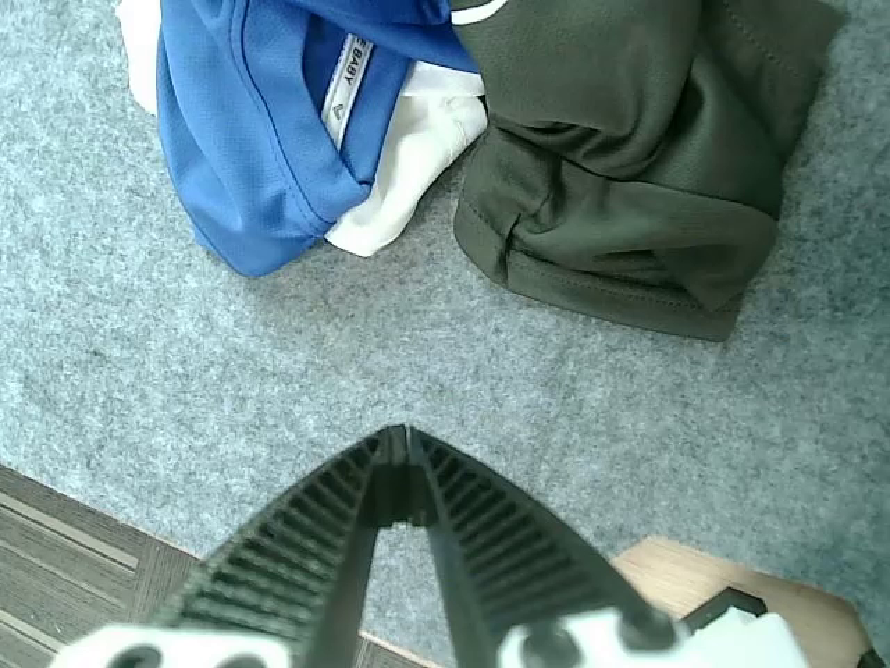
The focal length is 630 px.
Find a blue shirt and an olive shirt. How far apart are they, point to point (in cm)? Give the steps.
Blue shirt: pixel (257, 125), depth ≈ 22.1 cm
Olive shirt: pixel (626, 155), depth ≈ 21.0 cm
Difference in the image plane ≈ 12.7 cm
Depth difference = 22.1 − 21.0 = 1.1 cm
Distance = √(difference in the image plane² + depth difference²) = √(12.7² + 1.1²) = 12.7 cm
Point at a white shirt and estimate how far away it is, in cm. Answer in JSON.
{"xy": [405, 155], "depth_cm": 23.4}
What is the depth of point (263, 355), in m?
0.28
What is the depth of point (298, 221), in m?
0.23
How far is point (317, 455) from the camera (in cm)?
27.7
